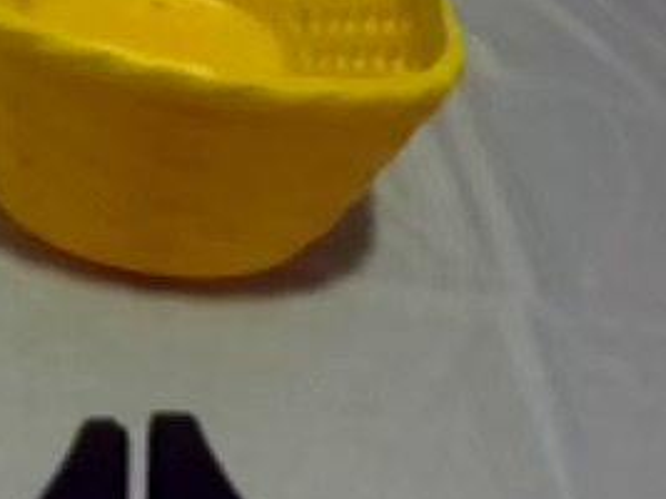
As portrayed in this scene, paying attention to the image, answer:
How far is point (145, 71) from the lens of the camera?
0.261 m

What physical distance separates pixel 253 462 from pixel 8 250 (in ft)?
0.379

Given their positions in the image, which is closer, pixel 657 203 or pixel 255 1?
pixel 255 1

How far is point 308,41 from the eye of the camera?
0.446m

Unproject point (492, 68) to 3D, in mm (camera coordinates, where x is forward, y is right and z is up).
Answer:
(531, 90, 100)

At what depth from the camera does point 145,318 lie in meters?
0.336

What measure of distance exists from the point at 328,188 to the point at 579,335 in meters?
0.150

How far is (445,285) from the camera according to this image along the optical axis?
400mm

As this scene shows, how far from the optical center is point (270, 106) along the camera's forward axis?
278 millimetres

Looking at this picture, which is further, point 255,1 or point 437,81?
point 255,1

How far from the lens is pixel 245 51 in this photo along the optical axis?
456 mm

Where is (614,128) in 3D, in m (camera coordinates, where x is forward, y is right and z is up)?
(0.537, 0.163, 0.068)

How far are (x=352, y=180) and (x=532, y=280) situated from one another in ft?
0.415

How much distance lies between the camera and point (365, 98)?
288 mm

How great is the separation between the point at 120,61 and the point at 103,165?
0.045 metres

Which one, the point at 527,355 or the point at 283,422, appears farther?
the point at 527,355

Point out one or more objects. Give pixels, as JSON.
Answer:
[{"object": "basket", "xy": [185, 38]}]

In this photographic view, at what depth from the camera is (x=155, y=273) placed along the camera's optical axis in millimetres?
341
